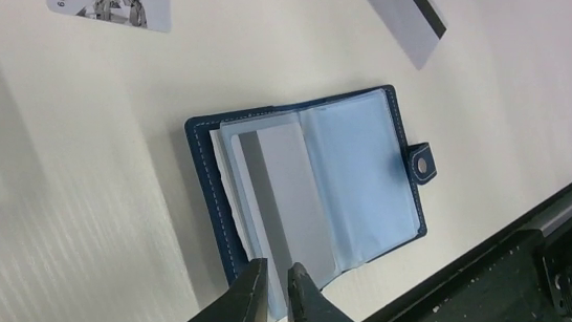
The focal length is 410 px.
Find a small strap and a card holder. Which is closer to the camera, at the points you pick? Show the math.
Small strap: pixel (421, 168), depth: about 26.5 cm
Card holder: pixel (328, 173), depth: about 23.3 cm
Depths: 23.3 < 26.5
Closer to the camera: card holder
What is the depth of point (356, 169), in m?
0.244
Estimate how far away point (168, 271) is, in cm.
19.8
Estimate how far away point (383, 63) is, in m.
0.271
